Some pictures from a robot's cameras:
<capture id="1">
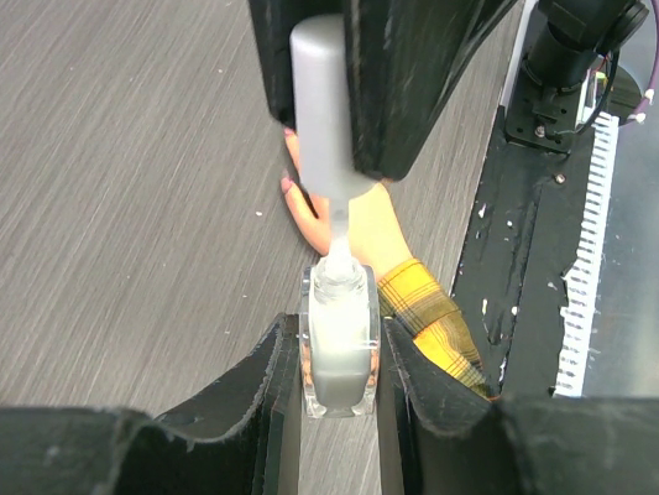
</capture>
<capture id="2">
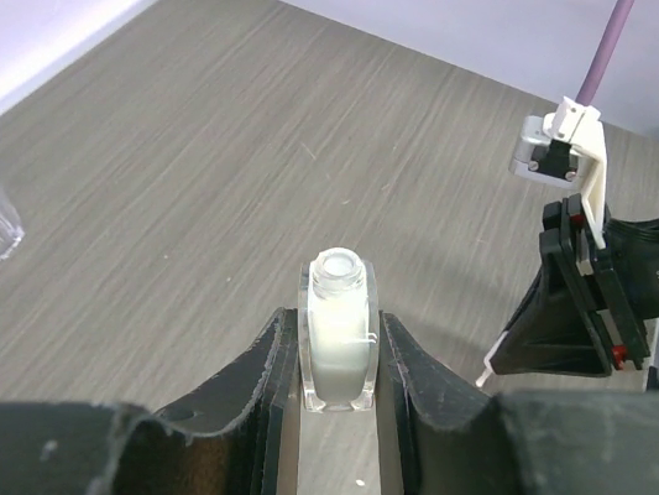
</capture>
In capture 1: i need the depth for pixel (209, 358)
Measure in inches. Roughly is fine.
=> approx. 16 in
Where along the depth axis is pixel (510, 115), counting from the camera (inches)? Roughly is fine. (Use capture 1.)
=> approx. 20 in
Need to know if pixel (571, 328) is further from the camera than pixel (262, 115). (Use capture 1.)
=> no
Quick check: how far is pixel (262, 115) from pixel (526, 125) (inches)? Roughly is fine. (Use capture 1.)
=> approx. 11 in
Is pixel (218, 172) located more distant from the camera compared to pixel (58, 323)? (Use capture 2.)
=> yes
